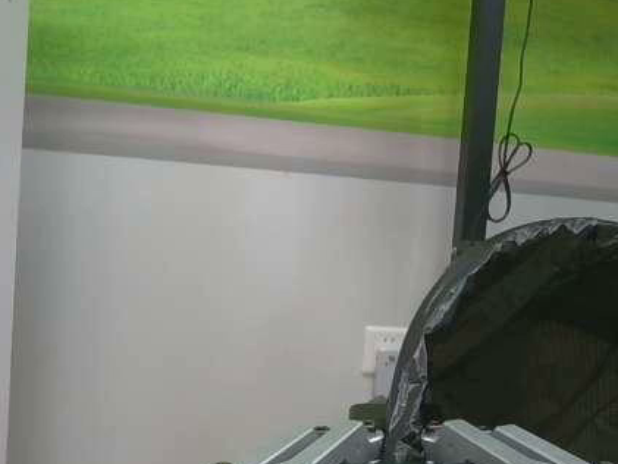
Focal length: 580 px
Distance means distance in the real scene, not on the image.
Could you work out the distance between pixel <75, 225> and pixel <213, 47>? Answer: Around 36.8 centimeters.
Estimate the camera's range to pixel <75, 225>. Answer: About 97.5 centimeters from the camera.
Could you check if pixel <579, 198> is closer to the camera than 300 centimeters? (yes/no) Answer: yes
